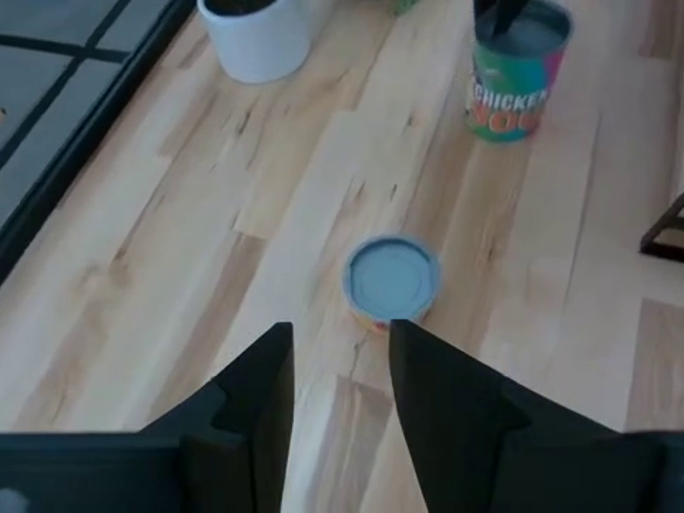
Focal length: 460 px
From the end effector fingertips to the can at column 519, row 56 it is 29.7 centimetres.
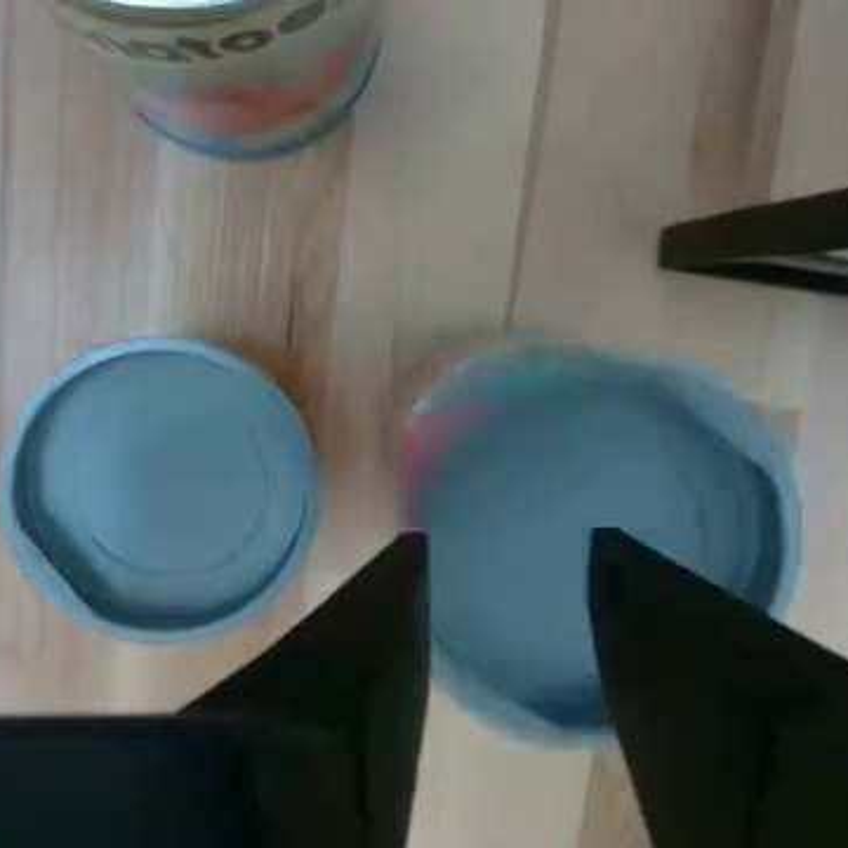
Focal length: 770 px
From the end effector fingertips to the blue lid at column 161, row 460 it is 8.8 centimetres.
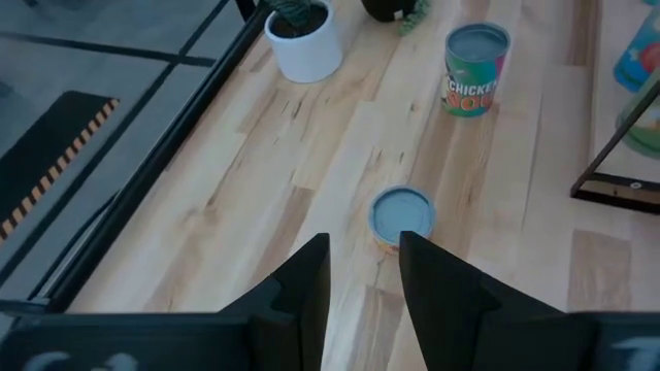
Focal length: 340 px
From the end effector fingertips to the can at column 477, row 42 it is 34.1 centimetres.
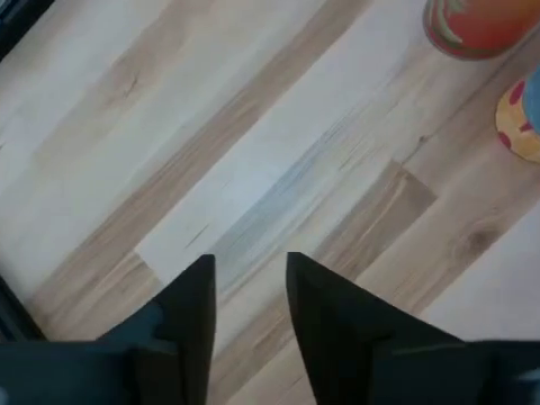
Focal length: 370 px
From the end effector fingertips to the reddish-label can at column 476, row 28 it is 22.2 centimetres.
